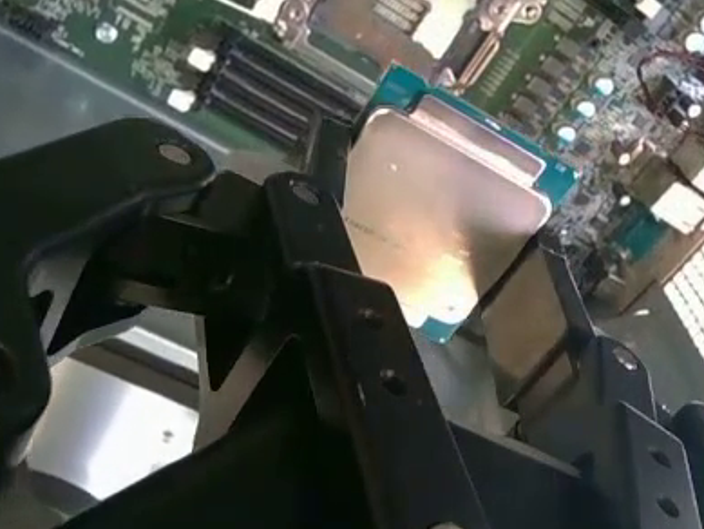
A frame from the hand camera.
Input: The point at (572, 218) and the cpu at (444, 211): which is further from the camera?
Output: point at (572, 218)
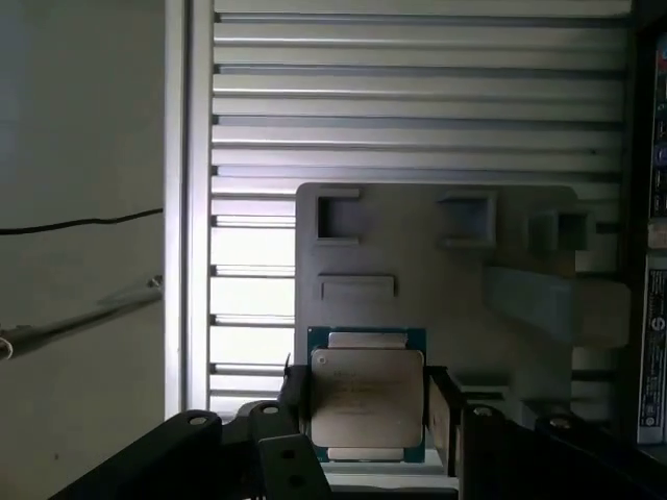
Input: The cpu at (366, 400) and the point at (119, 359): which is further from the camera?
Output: point at (119, 359)
